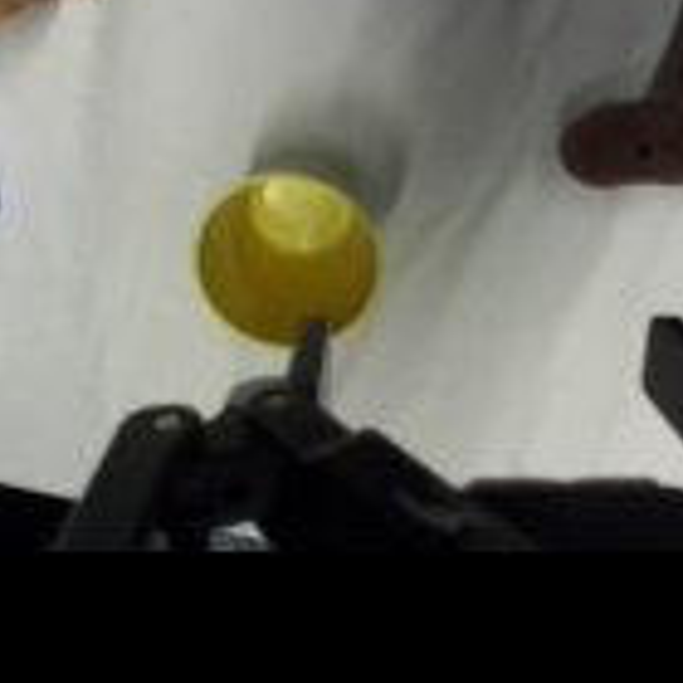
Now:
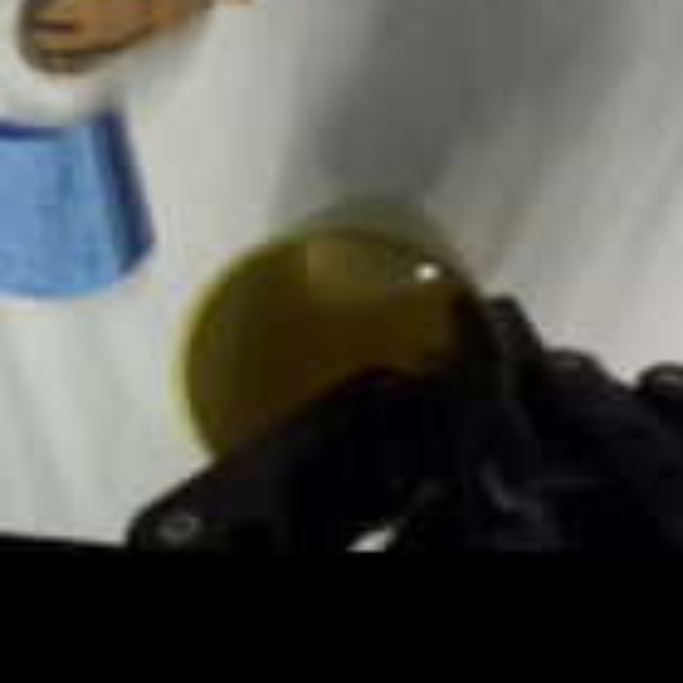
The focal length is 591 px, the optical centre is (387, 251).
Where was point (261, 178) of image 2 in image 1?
[102, 159]
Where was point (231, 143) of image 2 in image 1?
[75, 124]
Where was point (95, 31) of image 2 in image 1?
out of view
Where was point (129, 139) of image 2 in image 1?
out of view
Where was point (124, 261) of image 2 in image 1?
out of view
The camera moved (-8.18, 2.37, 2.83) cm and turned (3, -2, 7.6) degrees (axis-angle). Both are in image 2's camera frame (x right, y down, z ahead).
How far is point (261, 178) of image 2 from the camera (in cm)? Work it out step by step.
Same point in image 1: (102, 159)
Lens distortion: small
Corrected for the turn = (102, 159) rotated by (-3, 2, -7.6) degrees = (121, 228)
Disparity in x = 121 - 261 = -140 px
Pixels from centre = 121 - 387 = -266 px
Depth = (focal length · move right - pixels from centre · move ahead) / disparity = (591 · (-8.18) - (-266) · 2.83) / (-140) = (-4834.38 - (-752.78)) / (-140) = -4081.6 / (-140) = 29.2 cm
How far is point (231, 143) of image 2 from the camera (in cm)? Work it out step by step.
Same point in image 1: (75, 124)
Lens distortion: small
Corrected for the turn = (75, 124) rotated by (-3, 2, -7.6) degrees = (92, 198)
Disparity in x = 92 - 231 = -139 px
Pixels from centre = 92 - 387 = -295 px
Depth = (focal length · move right - pixels from centre · move ahead) / disparity = (591 · (-8.18) - (-295) · 2.83) / (-139) = (-4834.38 - (-834.85)) / (-139) = -3999.53 / (-139) = 28.8 cm
